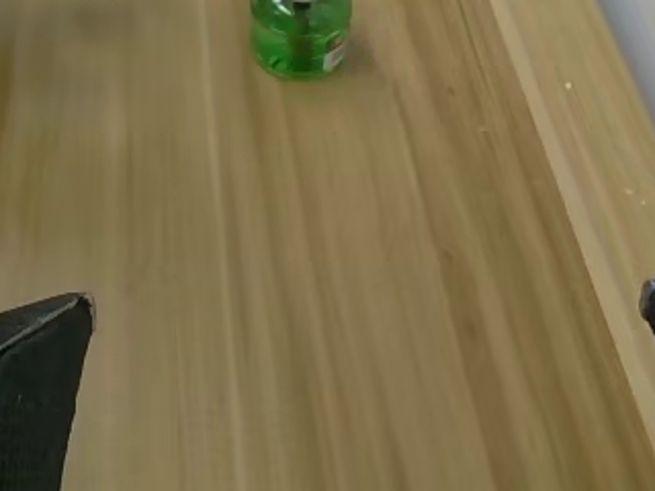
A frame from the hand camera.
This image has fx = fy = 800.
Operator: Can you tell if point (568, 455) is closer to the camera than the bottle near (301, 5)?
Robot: Yes.
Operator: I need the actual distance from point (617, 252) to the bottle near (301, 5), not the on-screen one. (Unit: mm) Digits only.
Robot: 160
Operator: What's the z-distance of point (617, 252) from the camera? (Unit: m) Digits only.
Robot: 0.318
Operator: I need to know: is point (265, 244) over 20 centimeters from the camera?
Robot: Yes.
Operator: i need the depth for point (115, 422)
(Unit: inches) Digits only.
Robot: 10.5
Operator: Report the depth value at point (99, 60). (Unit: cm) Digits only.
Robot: 34.0
